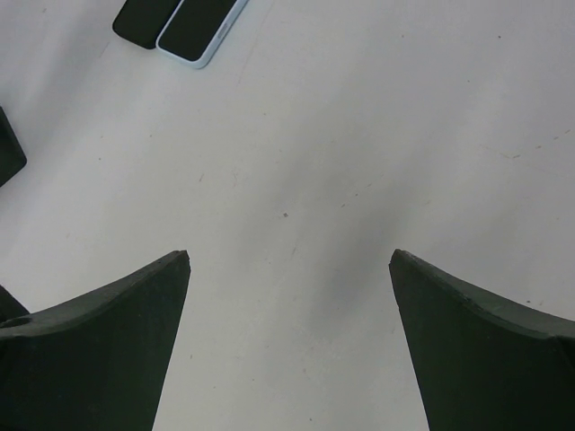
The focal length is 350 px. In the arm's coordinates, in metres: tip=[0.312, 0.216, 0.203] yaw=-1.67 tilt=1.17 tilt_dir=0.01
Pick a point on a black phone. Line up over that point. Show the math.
Black phone: pixel (140, 20)
Where the gripper would land: (342, 287)
Offset right in the picture ~ -0.237 m
Offset up in the picture ~ 0.334 m
Picture right, in the arm's axes = (cos(yaw), sin(yaw)) = (cos(-1.67), sin(-1.67)) = (-0.099, -0.995)
Picture up, in the arm's axes = (-sin(yaw), cos(yaw)) = (0.995, -0.099)
Move = offset right * picture right + offset up * picture up = -0.237 * (-0.099, -0.995) + 0.334 * (0.995, -0.099) = (0.356, 0.203) m
New position = tip + move = (0.312, 0.216) + (0.356, 0.203) = (0.668, 0.419) m
Length of the move = sqrt(0.356**2 + 0.203**2) = 0.410 m
Lined up to begin with (within 0.02 m)? 0.410 >= 0.02, so no
